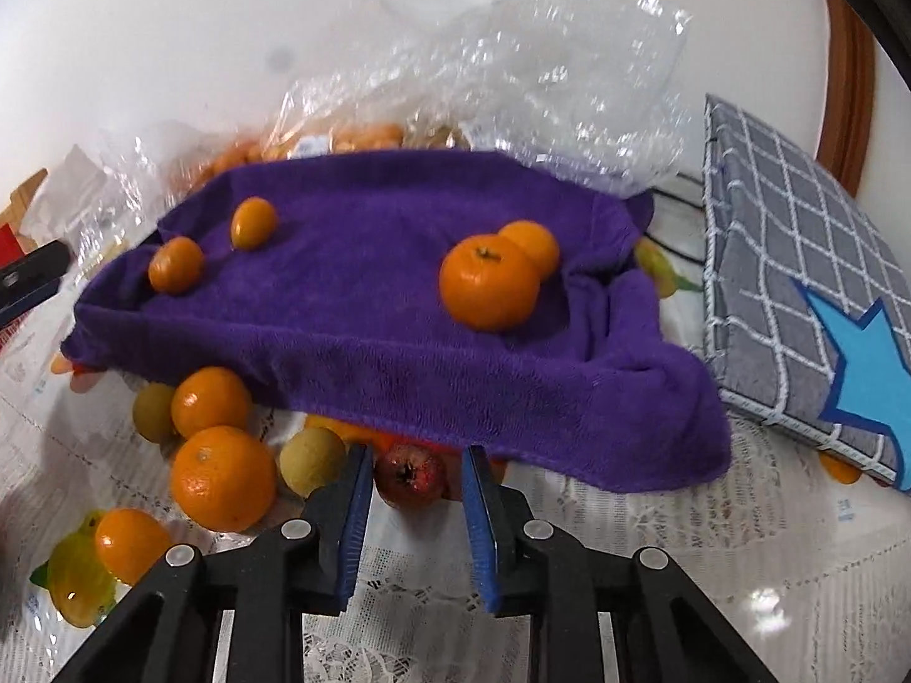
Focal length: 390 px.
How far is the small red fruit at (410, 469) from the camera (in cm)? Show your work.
Physical size ≈ 2.1 cm
Edges: (410, 444), (410, 508)
Size in the image = 508 - 444 = 64 px
Depth = focal length · physical size / size in the image = 390 · 2.1 / 64 = 12.8 cm
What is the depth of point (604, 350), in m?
0.141
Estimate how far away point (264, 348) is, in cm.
14.0
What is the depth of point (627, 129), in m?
0.212
